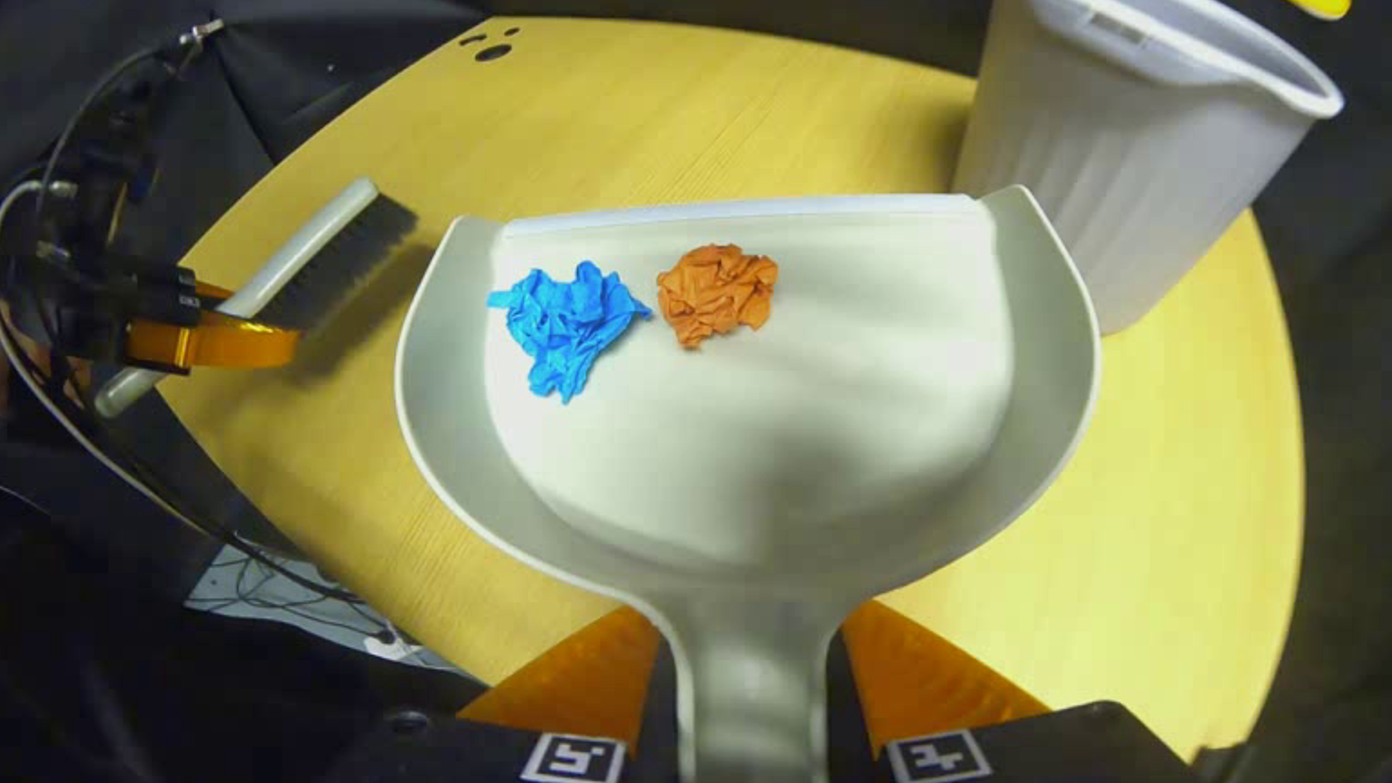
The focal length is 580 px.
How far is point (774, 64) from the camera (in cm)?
35.8
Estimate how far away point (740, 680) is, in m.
0.10
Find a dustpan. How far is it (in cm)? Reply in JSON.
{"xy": [765, 400], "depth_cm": 17.1}
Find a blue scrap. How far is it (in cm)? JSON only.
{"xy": [564, 322], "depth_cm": 18.3}
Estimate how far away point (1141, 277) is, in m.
0.19
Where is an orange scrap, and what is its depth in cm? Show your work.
Pixel: (718, 290)
Edges: (662, 310), (777, 272)
Size in the image = sqrt((777 - 662)^2 + (310 - 272)^2) = 121 px
Real size ≈ 4.0 cm
Depth = focal length * real size / size in the image = 580 * 4.0 / 121 = 19.2 cm
